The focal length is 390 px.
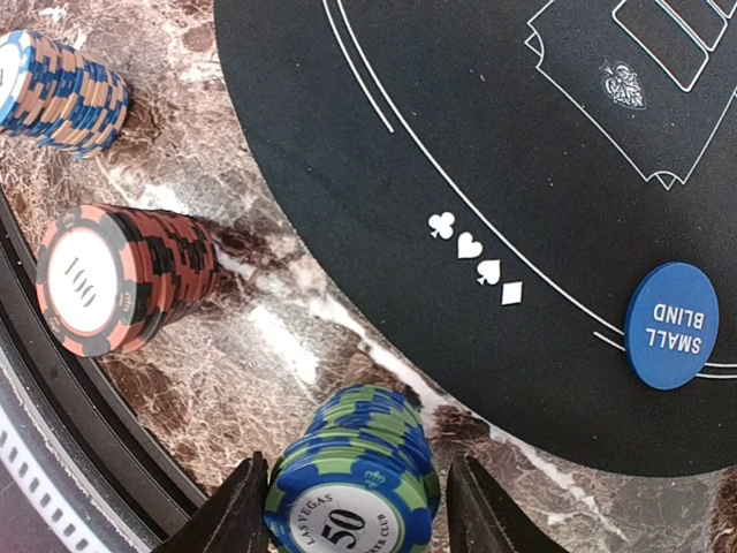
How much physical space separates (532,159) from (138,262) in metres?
0.12

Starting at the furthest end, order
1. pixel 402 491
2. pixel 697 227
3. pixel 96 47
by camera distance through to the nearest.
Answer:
1. pixel 96 47
2. pixel 697 227
3. pixel 402 491

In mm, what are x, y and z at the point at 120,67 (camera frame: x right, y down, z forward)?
(-107, -94, 138)

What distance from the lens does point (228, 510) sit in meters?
0.07

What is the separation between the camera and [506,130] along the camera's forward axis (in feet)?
0.40

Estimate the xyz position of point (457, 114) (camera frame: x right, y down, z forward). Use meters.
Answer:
(0.034, -0.055, 0.123)

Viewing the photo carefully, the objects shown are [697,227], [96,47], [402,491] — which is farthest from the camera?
[96,47]

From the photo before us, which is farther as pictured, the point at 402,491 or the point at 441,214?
the point at 441,214

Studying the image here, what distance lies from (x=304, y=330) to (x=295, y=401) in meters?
0.03

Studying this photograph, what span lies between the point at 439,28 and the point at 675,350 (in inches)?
5.86

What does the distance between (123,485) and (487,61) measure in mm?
235

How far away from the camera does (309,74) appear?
128mm

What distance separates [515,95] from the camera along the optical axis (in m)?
0.12

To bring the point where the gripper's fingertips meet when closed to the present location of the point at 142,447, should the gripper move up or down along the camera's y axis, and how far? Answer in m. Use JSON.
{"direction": "down", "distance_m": 0.023}

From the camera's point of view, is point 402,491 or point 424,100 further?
point 424,100

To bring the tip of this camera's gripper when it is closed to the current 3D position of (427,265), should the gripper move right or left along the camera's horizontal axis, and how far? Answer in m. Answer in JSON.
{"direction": "right", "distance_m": 0.022}

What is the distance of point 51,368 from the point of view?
0.15 m

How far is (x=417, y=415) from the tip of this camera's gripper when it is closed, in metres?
0.04

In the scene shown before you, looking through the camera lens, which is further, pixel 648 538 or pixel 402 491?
pixel 648 538

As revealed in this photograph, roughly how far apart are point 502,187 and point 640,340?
0.247ft

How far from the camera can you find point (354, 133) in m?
0.13

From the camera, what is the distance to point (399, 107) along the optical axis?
4.93 inches

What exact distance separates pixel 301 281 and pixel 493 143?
81 mm

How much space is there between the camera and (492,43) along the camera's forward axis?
121 mm

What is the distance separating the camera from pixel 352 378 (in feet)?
0.43

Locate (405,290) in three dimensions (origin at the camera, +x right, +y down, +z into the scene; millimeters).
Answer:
(16, 4, 128)

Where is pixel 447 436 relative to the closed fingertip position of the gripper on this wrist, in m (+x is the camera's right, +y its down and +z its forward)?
(0.031, 0.004, 0.037)
